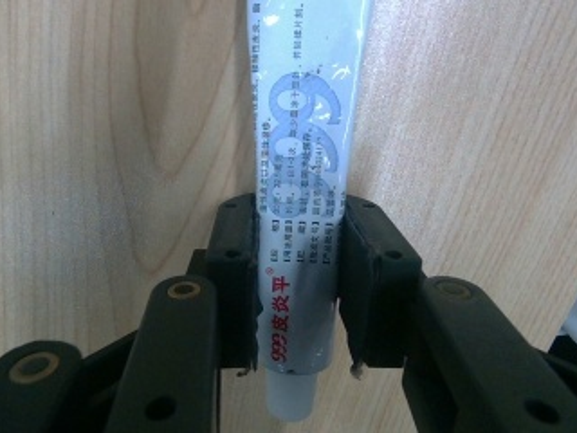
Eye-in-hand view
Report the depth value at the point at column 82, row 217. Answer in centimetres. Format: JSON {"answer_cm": 10.1}
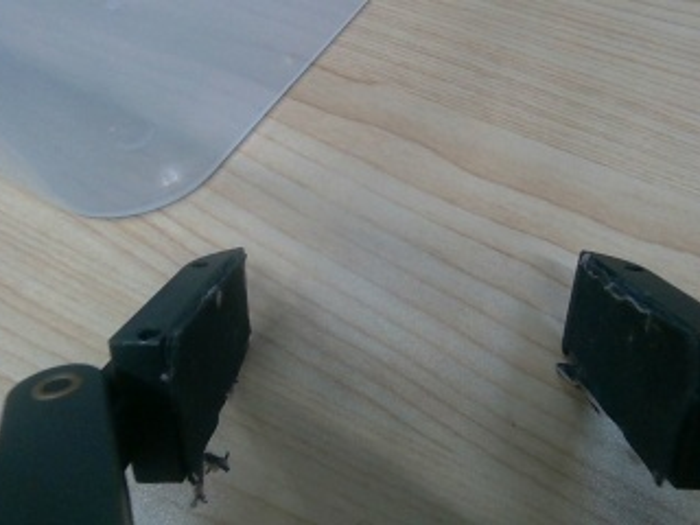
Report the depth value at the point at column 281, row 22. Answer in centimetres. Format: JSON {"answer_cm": 18.4}
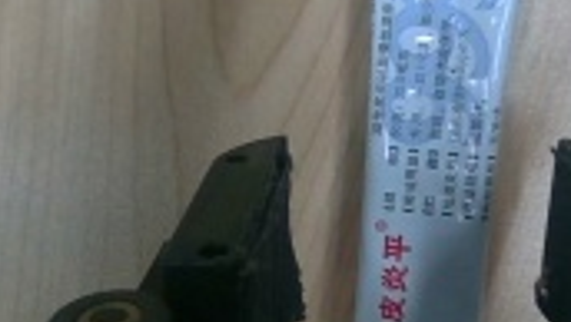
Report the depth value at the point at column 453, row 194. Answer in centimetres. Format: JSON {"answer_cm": 10.8}
